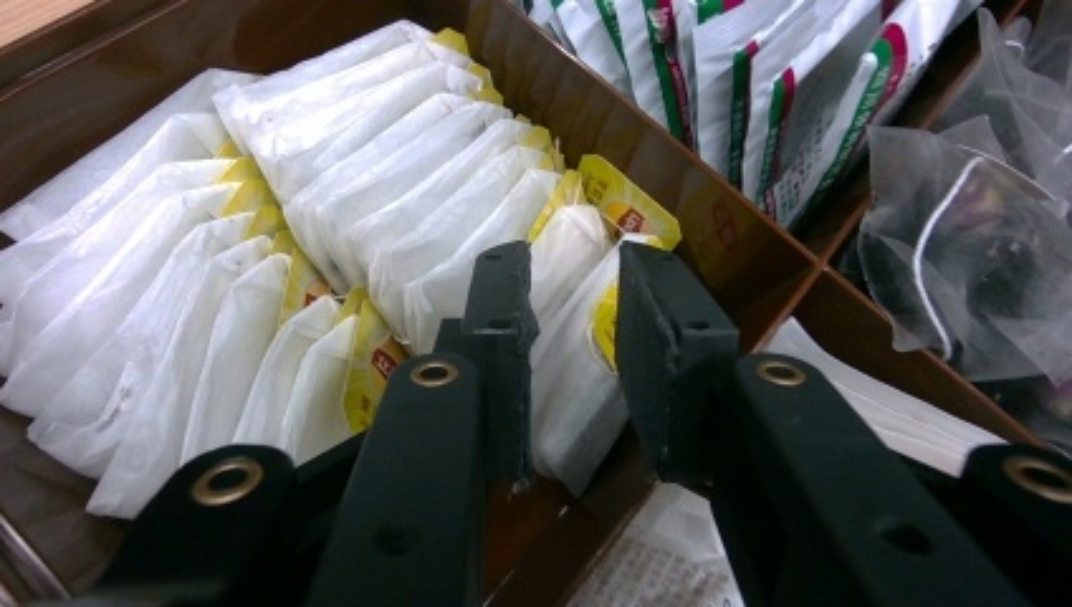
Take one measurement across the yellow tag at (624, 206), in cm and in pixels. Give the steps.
Actual size ~ 3.1 cm
Edge pixels: (580, 168), (672, 247)
Size in the image = sqrt((672 - 580)**2 + (247 - 168)**2) = 121 px
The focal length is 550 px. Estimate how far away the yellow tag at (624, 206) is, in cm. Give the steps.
Depth = focal length * actual size / size in the image = 550 * 3.1 / 121 = 14.1 cm
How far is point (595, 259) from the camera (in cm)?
13.0
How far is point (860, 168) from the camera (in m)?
0.132
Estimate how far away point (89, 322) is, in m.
0.099
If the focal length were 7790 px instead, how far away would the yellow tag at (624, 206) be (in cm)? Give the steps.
Depth = focal length * actual size / size in the image = 7790 * 3.1 / 121 = 199.6 cm
